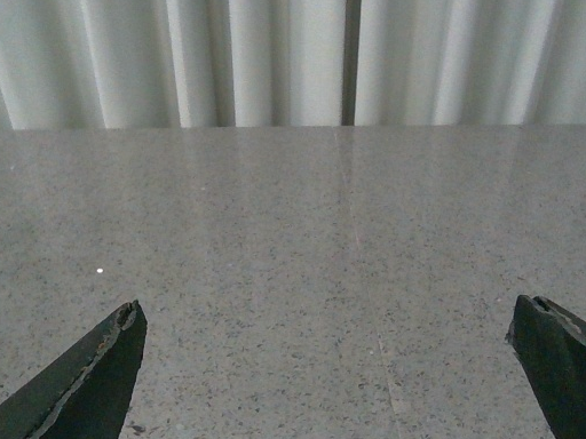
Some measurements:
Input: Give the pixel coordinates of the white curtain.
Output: column 255, row 23
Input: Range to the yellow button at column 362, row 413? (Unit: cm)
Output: I don't see the yellow button anywhere in the frame.
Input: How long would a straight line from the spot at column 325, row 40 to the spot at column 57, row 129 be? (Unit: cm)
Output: Around 44.0 centimeters
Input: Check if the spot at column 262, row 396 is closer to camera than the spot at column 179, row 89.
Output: Yes
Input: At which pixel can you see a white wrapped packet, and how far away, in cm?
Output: I can't answer that: there isn't a white wrapped packet in the photo.
